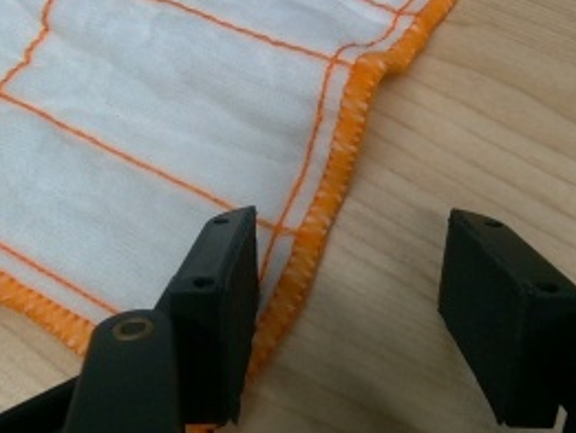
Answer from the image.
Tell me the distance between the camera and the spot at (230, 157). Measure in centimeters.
12.9 cm
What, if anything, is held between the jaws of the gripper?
Nothing; the jaws are open.
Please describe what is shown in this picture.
A pale cloth with orange stitched lines and a thick orange edge lies on a light wood-grain surface, with the open black jaws of a gripper in the foreground.
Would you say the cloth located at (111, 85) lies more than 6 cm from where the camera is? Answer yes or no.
yes
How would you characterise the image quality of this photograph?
The image is somewhat soft and grainy, although the main features remain clearly visible.
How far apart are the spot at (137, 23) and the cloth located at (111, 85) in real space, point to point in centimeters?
2.4 cm
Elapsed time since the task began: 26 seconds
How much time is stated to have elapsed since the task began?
The stated elapsed time is 26 seconds.
